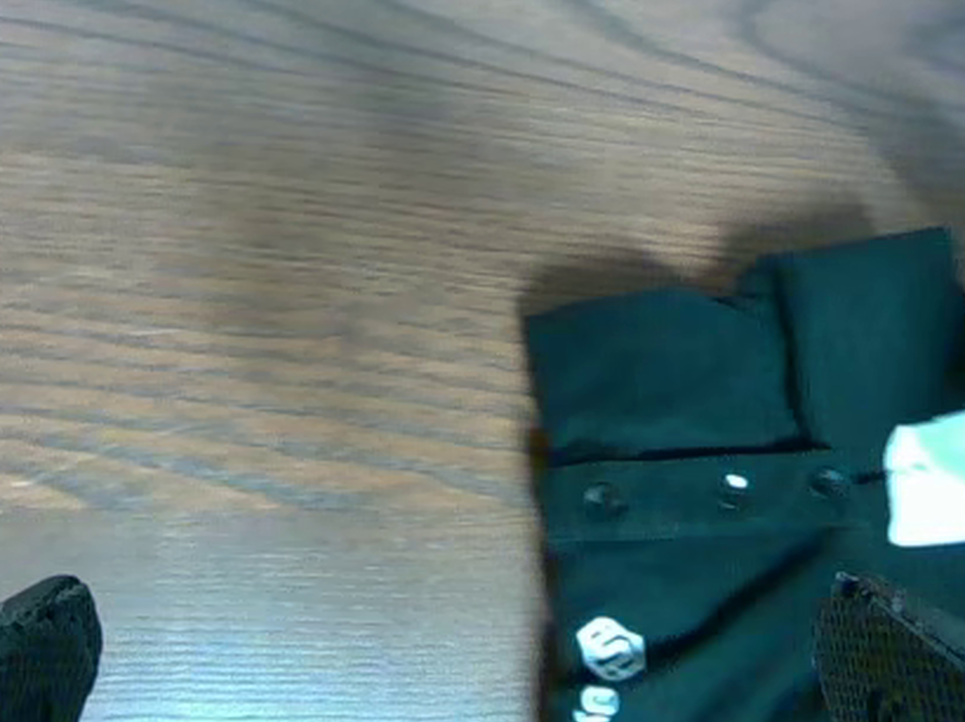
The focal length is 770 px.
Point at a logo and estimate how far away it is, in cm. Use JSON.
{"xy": [613, 659], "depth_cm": 27.1}
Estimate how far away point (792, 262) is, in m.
0.311
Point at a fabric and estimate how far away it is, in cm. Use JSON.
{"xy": [723, 403], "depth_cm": 29.0}
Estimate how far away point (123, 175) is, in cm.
31.7
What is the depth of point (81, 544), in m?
0.284
